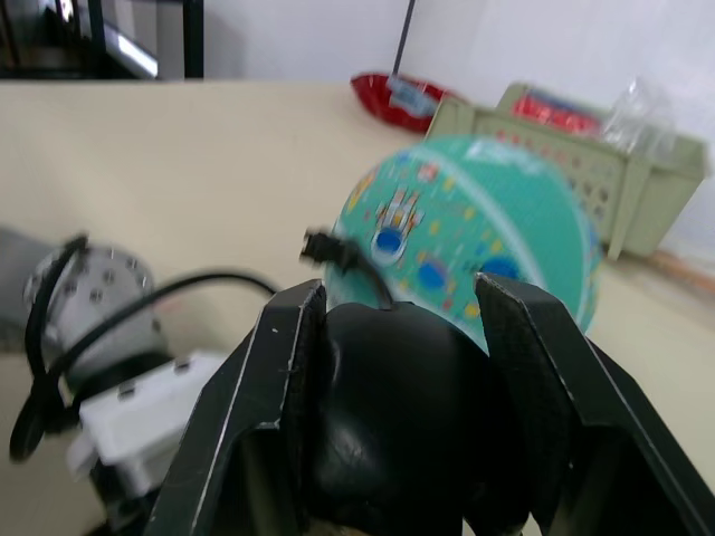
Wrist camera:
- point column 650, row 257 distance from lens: 47.9cm.
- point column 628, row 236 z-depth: 46.5cm.
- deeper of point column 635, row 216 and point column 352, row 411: Point column 635, row 216.
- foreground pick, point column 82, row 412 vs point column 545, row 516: Point column 545, row 516.
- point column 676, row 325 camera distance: 41.1cm.
